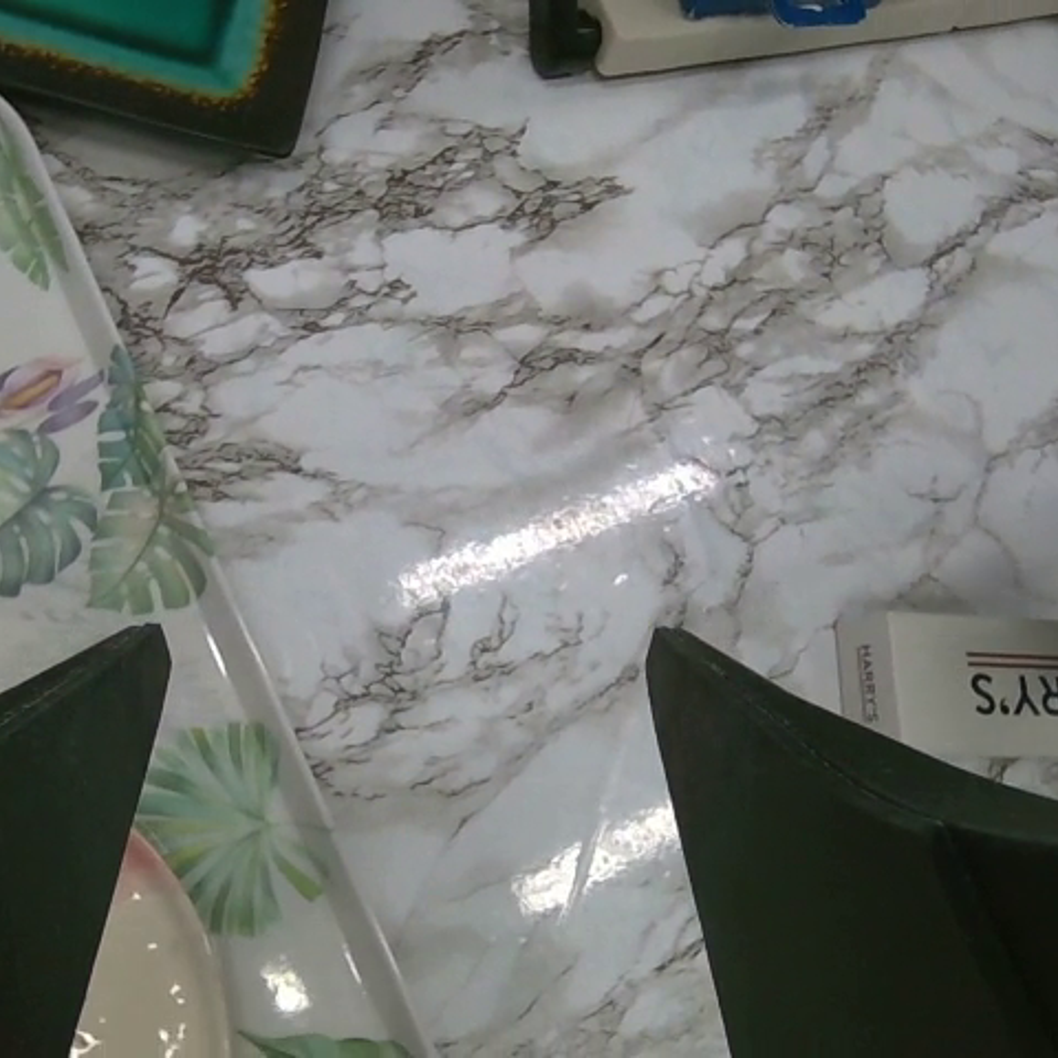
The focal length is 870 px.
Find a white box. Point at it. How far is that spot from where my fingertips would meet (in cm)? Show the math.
Where the fingertips would meet: at (405, 648), depth ≈ 14.9 cm
White box: at (953, 684), depth ≈ 34.0 cm
Ahead = object depth - fingertip depth = 34.0 - 14.9 = 19.1 cm
Right of the fingertips ≈ 20.9 cm
Down from the fingertips ≈ 3.9 cm
Total distance = sqrt(ahead^2 + right^2 + down^2) = sqrt(19.1^2 + 20.9^2 + 3.9^2) = 28.6 cm
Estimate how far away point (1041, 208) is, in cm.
46.5
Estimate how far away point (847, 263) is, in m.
0.424
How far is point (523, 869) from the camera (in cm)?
31.8
